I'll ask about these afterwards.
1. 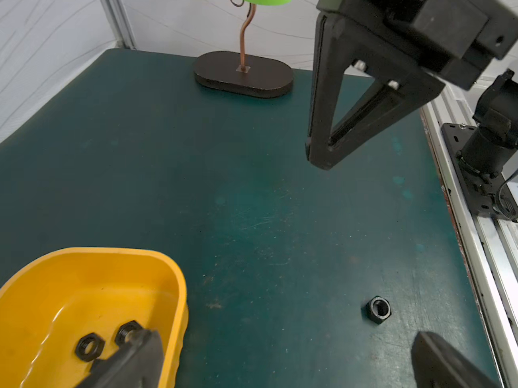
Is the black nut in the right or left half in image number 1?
Left

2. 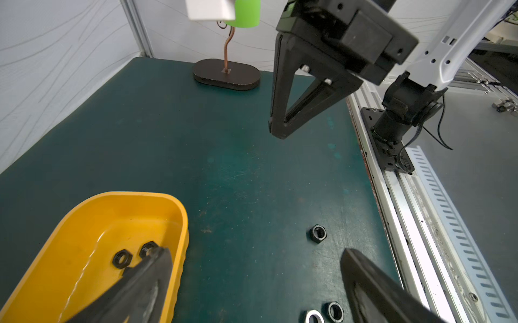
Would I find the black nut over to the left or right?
Left

